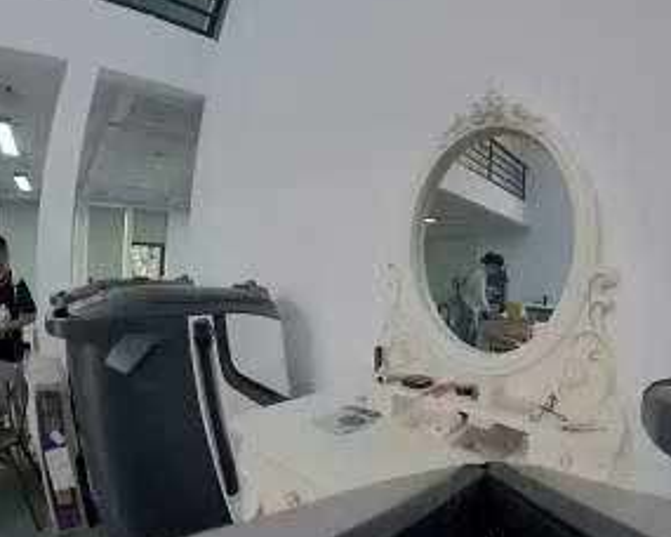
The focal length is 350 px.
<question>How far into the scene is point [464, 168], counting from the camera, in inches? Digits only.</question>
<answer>34.9</answer>
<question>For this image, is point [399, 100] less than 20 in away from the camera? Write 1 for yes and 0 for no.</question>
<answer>0</answer>
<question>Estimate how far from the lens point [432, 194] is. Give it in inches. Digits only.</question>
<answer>37.8</answer>
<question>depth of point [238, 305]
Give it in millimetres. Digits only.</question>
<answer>1161</answer>
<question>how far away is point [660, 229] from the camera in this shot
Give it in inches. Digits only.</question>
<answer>18.9</answer>
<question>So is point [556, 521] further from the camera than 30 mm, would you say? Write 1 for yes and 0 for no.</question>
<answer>1</answer>
